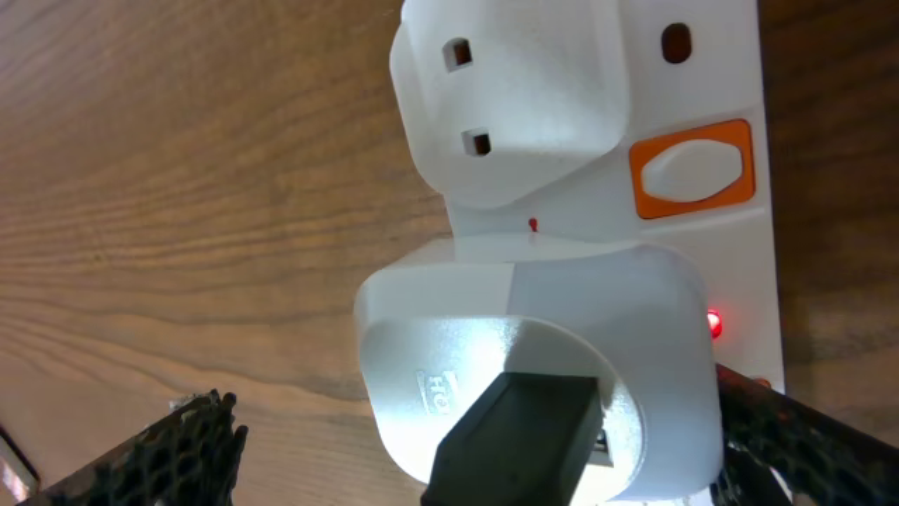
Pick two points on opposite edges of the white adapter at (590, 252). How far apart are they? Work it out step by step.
True size ≈ 7.1 cm
Endpoints: (416, 252), (773, 252)
Size in the image = 773 - 416 = 357 px
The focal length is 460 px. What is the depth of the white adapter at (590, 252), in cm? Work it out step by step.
Depth = focal length * true size / size in the image = 460 * 7.1 / 357 = 9.1 cm
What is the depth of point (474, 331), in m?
0.075
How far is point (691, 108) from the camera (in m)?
0.082
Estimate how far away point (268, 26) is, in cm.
14.9
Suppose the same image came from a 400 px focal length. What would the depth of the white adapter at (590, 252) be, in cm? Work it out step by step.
Depth = focal length * true size / size in the image = 400 * 7.1 / 357 = 8.0 cm
